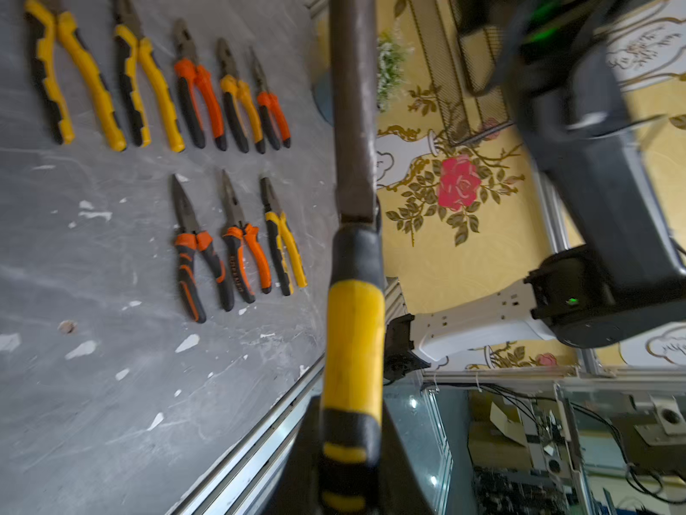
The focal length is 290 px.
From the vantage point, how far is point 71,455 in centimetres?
22.6

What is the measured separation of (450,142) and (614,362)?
59.8 cm

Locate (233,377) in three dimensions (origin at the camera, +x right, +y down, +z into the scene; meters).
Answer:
(-0.133, 0.137, 0.353)

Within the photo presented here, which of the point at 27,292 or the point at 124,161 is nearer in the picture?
the point at 27,292

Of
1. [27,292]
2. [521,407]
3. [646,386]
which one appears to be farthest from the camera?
[521,407]

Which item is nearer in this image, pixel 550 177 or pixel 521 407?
pixel 550 177

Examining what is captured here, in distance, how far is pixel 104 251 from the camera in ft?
0.873

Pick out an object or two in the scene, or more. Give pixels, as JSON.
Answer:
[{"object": "yellow handle", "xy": [354, 330]}]

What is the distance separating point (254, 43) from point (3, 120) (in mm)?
399

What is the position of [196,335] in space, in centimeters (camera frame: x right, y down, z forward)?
(-16.5, 8.1, 32.4)

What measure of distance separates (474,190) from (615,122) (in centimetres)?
57.6

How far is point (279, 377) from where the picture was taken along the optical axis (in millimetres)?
413

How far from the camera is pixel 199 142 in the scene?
36.1 cm

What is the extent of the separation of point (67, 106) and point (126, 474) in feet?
1.032

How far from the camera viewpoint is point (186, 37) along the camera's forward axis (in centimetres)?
37.4

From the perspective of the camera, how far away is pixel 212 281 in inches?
13.87

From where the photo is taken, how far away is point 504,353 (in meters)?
0.766

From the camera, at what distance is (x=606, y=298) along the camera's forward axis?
0.300 m
